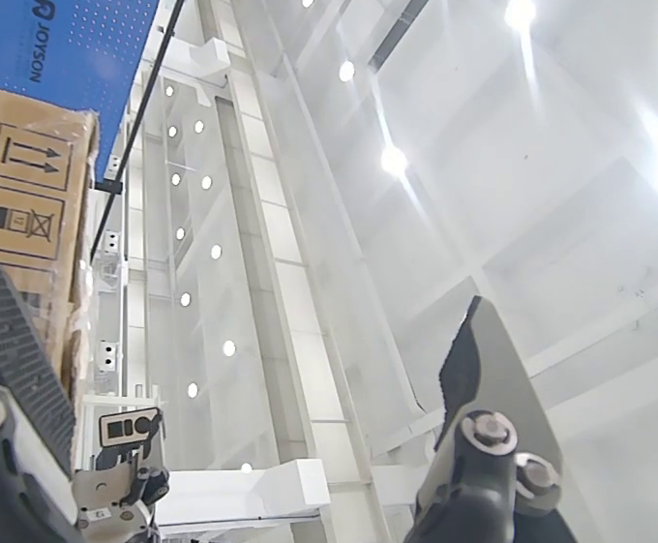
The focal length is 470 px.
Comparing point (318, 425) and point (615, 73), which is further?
point (318, 425)

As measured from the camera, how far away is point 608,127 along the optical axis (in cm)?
652.6

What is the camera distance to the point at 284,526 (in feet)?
26.184

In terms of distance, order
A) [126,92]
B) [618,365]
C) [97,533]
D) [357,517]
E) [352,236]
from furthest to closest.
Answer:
[352,236], [357,517], [618,365], [126,92], [97,533]

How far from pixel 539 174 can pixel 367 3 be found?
5.324m

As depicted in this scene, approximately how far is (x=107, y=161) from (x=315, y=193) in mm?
7772

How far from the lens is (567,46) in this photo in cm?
693.3

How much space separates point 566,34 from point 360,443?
23.521ft

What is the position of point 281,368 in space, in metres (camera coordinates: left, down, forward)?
(0.911, 1.892, 8.998)

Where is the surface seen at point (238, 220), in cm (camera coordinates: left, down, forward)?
(197.3, -114.4, 1014.3)

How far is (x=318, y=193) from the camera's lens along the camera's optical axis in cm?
994.0

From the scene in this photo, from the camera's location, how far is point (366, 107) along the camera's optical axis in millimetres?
9851

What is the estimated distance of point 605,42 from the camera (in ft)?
21.262

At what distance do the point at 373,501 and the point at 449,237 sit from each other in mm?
4811

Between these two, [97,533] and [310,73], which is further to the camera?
[310,73]

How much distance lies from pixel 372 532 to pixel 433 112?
24.588 ft

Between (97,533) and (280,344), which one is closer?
(97,533)

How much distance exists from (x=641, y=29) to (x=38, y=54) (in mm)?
6872

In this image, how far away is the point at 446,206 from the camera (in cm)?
850.7

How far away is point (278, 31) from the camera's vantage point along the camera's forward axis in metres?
11.501

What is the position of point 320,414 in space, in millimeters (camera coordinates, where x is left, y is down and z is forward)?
(133, 2575, 8348)

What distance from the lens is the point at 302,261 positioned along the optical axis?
32.496ft

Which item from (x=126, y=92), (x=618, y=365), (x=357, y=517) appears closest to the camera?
(x=126, y=92)
